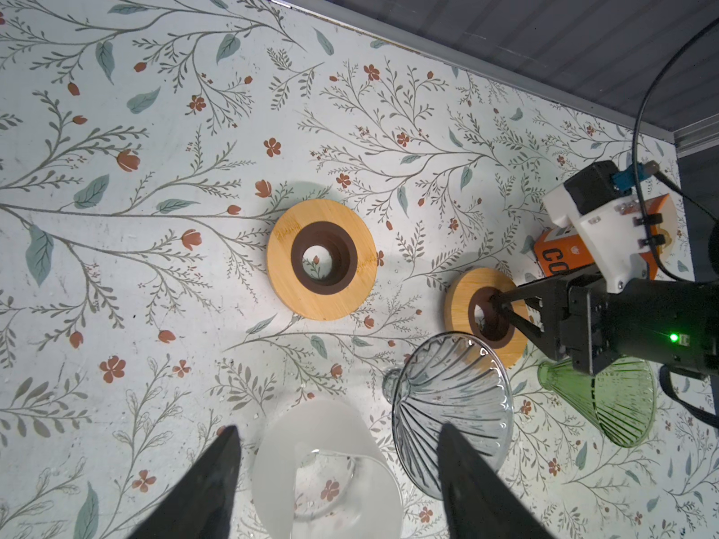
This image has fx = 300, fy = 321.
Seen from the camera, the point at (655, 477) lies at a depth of 0.45 metres.
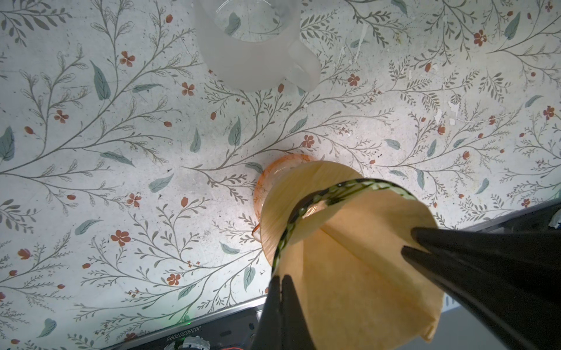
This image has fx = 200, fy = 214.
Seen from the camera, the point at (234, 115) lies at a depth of 0.23 metres.
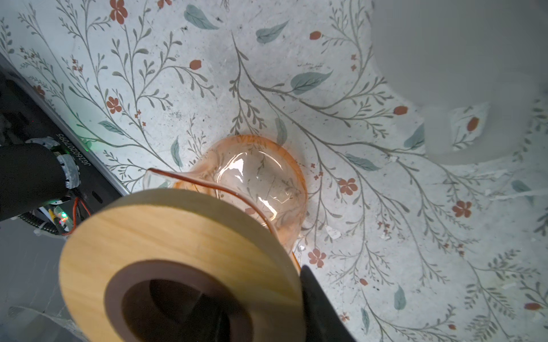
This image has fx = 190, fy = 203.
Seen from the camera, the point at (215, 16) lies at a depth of 0.15 metres.
